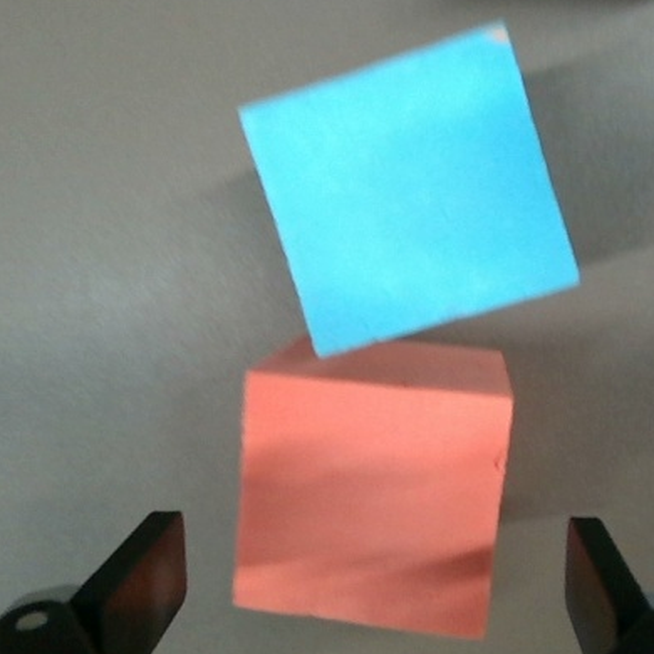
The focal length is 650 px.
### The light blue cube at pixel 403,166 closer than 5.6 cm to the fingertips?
No

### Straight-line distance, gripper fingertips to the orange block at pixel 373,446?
0.034 m

